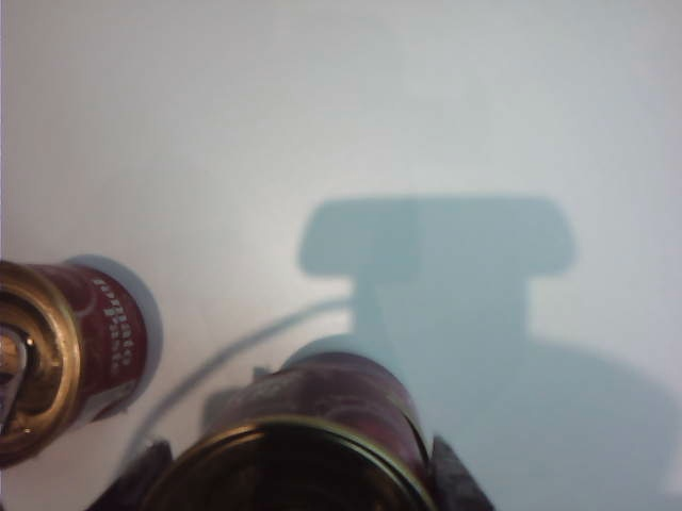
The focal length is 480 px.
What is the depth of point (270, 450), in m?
0.077
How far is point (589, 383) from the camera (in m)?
0.147
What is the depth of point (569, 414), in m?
0.147
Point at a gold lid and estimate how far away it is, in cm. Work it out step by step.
Location: (34, 308)
Edge pixels: (41, 276), (41, 449)
Size in the image = 449 - 276 = 173 px
Real size ~ 4.4 cm
Distance from the camera = focal length * real size / size in the image = 480 * 4.4 / 173 = 12.2 cm
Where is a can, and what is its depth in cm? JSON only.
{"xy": [77, 322], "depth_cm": 12.7}
